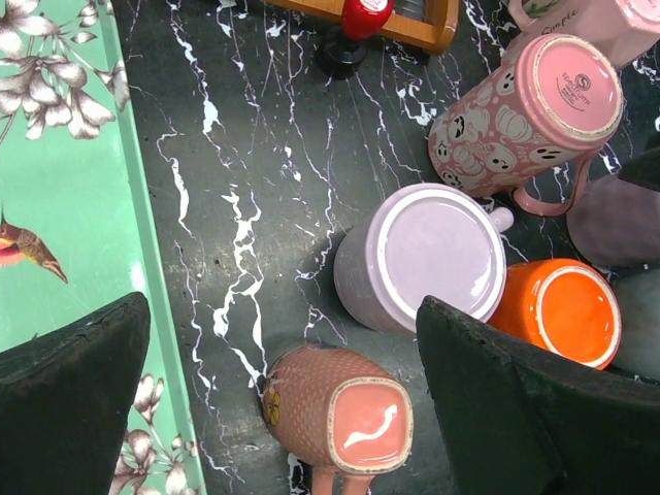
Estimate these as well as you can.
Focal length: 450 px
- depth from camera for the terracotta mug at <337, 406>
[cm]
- 23.3 centimeters
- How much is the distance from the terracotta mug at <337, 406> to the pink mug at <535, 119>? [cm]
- 22.2 centimeters
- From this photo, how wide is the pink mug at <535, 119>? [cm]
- 9.6 centimeters
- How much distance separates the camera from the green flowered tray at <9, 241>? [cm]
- 29.9 centimeters
